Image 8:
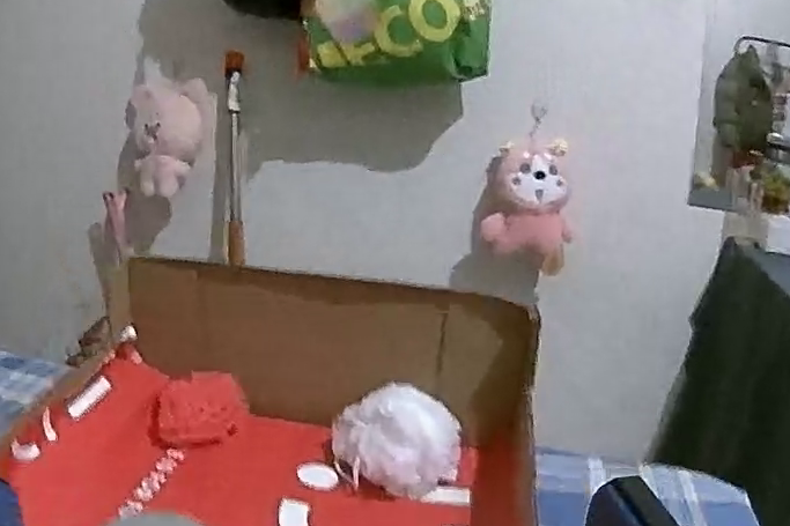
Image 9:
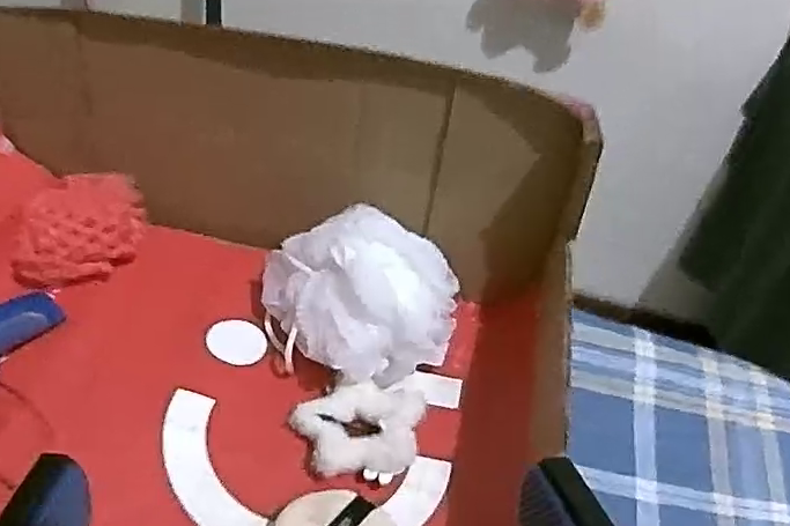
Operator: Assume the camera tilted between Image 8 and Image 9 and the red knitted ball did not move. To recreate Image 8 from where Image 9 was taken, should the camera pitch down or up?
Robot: Up.
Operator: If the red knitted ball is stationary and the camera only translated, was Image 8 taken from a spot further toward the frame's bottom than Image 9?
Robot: No.
